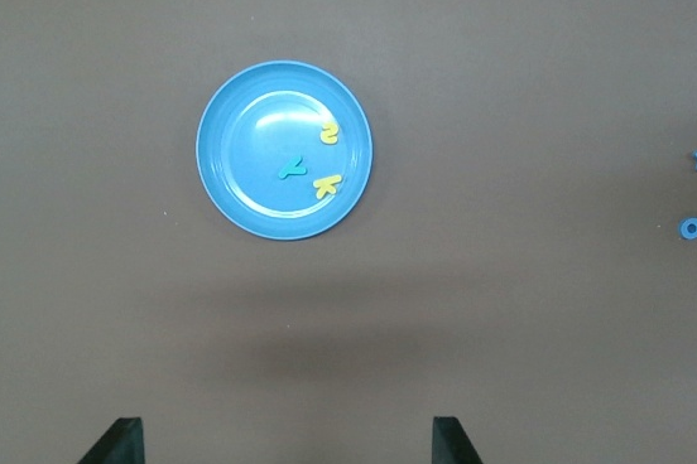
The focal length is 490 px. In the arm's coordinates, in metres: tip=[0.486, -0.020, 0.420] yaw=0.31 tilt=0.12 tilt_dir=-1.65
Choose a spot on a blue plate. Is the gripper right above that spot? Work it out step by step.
Blue plate: at (284, 143)
Going straight down, the gripper lands at: (328, 225)
Offset right in the image ≈ -0.050 m
Offset up in the image ≈ 0.094 m
Image right, in the arm's axes = (cos(yaw), sin(yaw)) = (cos(0.31), sin(0.31)) = (0.952, 0.305)
Image up, in the arm's axes = (-sin(yaw), cos(yaw)) = (-0.305, 0.952)
Move = offset right × image right + offset up × image up = -0.050 × (0.952, 0.305) + 0.094 × (-0.305, 0.952) = (-0.076, 0.074) m
Goal = tip + move = (0.486, -0.020) + (-0.076, 0.074) = (0.410, 0.054) m
Length of the move = √((-0.076)² + 0.074²) = 0.106 m
Lined up (within 0.02 m)? 0.106 ≥ 0.02, so no
